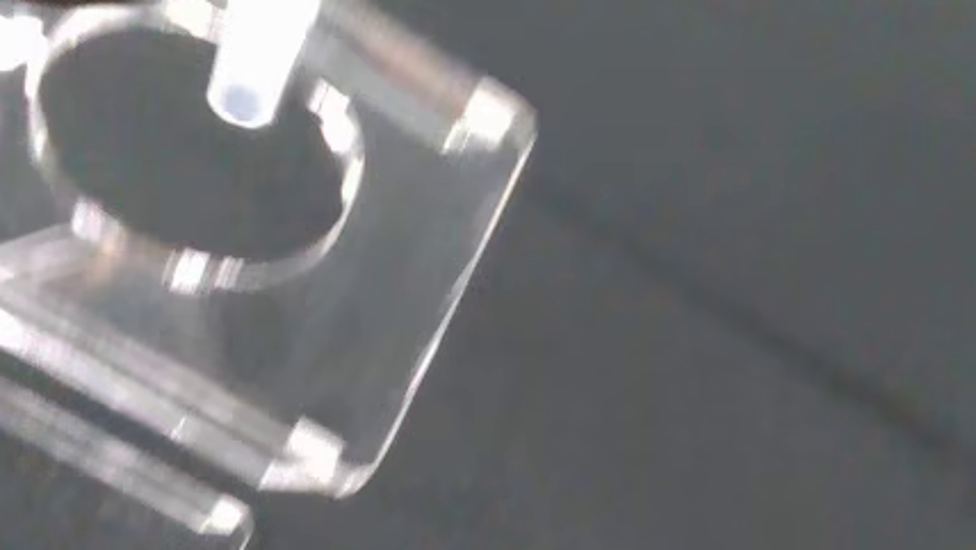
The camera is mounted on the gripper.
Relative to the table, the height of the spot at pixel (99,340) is 18.4 centimeters.
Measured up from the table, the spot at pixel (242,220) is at 18.8 centimeters.
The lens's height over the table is 35.0 centimeters.
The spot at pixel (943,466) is 0.0 centimeters above the table.
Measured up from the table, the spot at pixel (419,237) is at 18.9 centimeters.
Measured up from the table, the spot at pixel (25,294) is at 18.4 centimeters.
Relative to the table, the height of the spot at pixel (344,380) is 18.7 centimeters.
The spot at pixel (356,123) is 18.9 centimeters above the table.
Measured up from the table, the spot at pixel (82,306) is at 18.5 centimeters.
